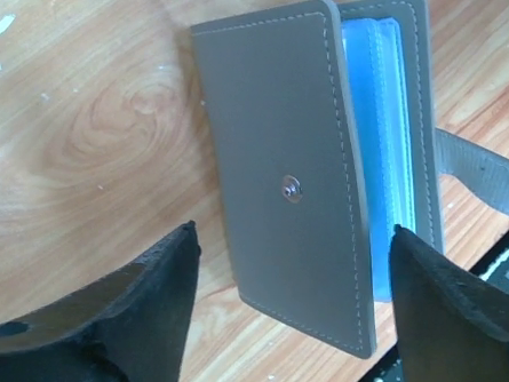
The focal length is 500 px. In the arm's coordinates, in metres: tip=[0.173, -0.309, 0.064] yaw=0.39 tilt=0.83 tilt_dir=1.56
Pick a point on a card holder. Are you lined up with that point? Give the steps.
Card holder: at (316, 65)
Spot straight below the gripper: (280, 227)
Offset right in the image: about 0.000 m
Offset up in the image: about 0.049 m
Image right, in the arm's axes = (cos(yaw), sin(yaw)) = (cos(0.39), sin(0.39)) = (0.925, 0.380)
Image up, in the arm's axes = (-sin(yaw), cos(yaw)) = (-0.380, 0.925)
Move = offset right * image right + offset up * image up = 0.000 * (0.925, 0.380) + 0.049 * (-0.380, 0.925) = (-0.019, 0.045) m
Goal = tip + move = (0.173, -0.309) + (-0.019, 0.045) = (0.154, -0.264) m
Length of the move = sqrt((-0.019)^2 + 0.045^2) = 0.049 m
Lined up (within 0.02 m)? 0.049 >= 0.02, so no
